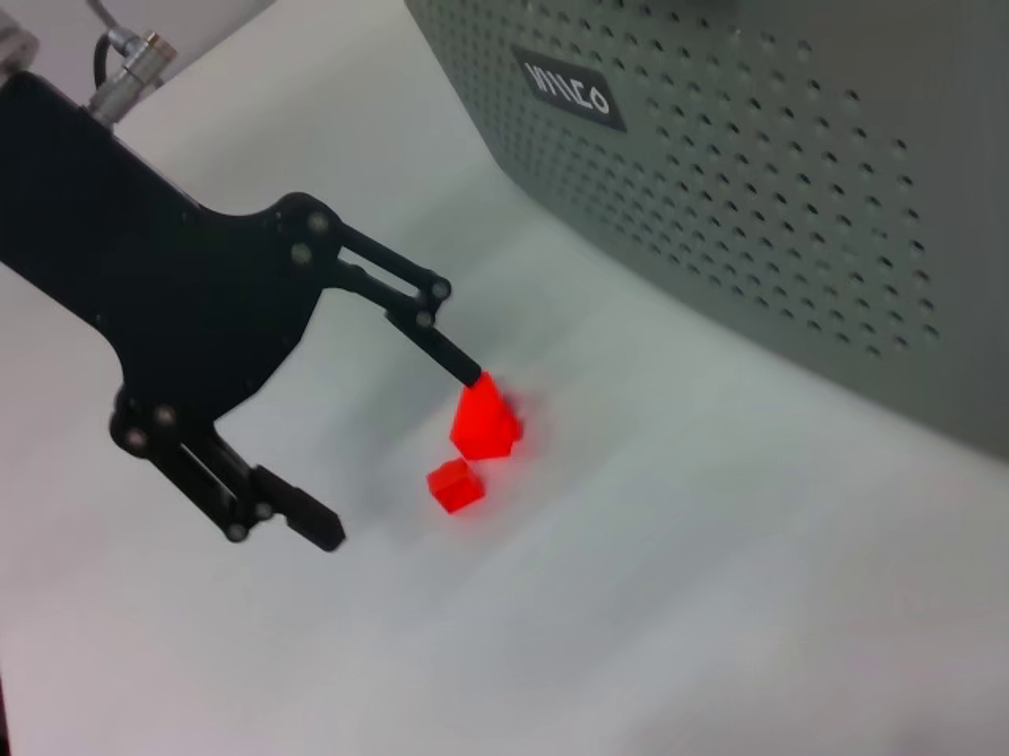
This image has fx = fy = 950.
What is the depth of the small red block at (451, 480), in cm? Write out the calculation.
Actual size ≈ 1.7 cm
Edges: (441, 466), (468, 504)
Apparent size = √((468 − 441)² + (504 − 466)²) = 47 px
Distance from the camera = focal length × actual size / apparent size = 950 × 1.7 / 47 = 34.4 cm
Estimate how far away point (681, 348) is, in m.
0.348
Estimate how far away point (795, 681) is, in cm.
25.9
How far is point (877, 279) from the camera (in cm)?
24.0
